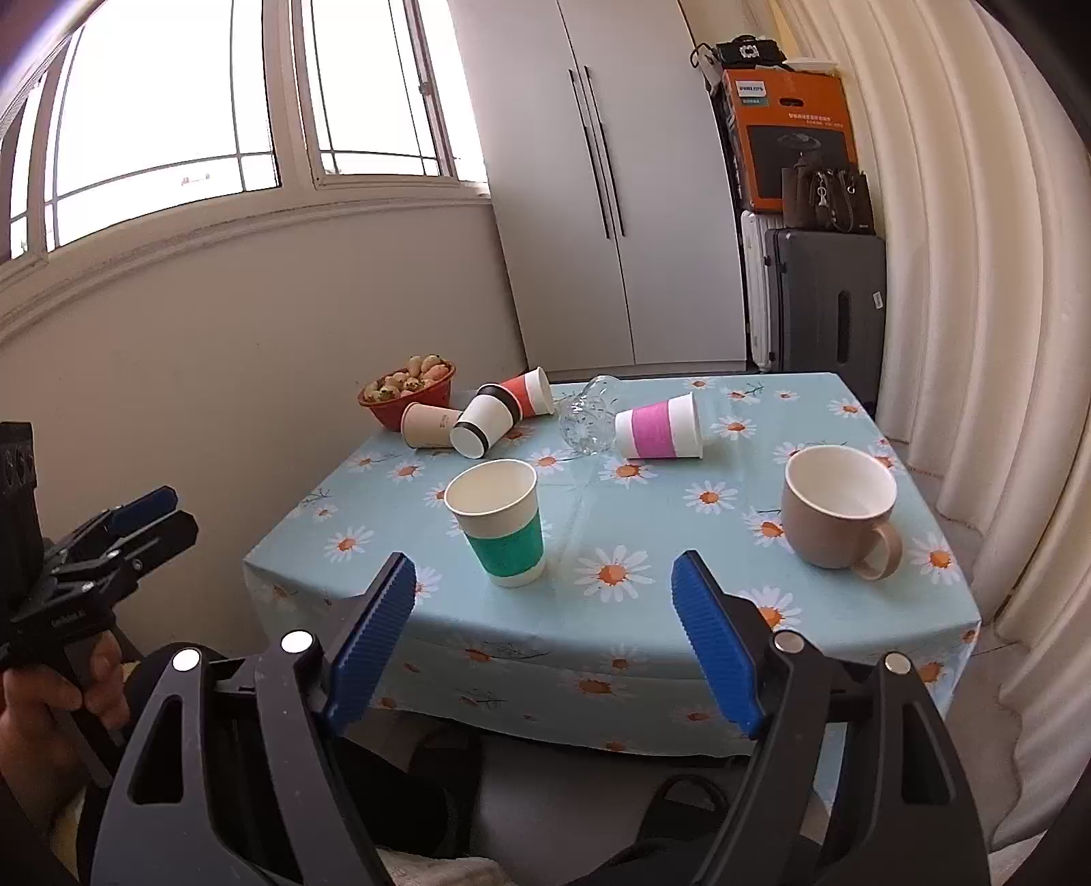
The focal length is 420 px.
How wide is the green-banded paper cup at (494,533) where the fingers would close on it?
Around 6.2 cm.

Depth of the tan cup at (839,496) from the viewer?
Around 29.7 cm.

Actual length of the green-banded paper cup at (494,533), please.
Around 10.4 cm.

